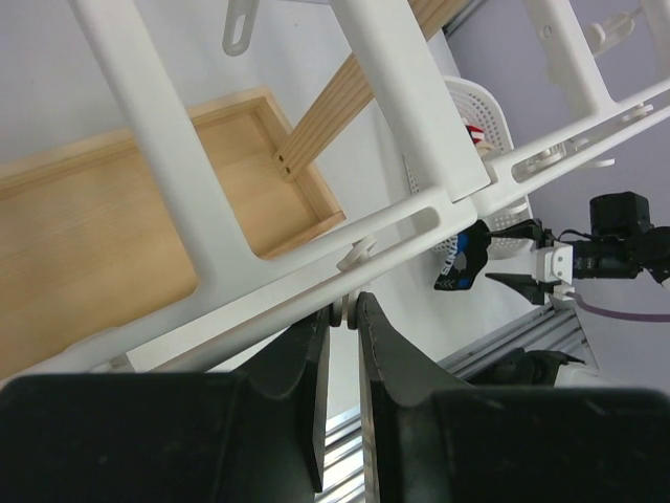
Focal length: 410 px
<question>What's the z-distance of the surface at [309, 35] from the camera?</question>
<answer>74.6 centimeters, roughly.</answer>
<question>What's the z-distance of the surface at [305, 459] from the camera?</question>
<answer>6.9 centimeters, roughly.</answer>
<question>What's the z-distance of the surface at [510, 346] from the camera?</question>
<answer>78.9 centimeters, roughly.</answer>
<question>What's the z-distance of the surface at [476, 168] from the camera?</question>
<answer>14.8 centimeters, roughly.</answer>
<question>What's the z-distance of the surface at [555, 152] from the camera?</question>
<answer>17.1 centimeters, roughly.</answer>
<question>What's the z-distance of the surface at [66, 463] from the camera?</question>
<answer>3.0 centimeters, roughly.</answer>
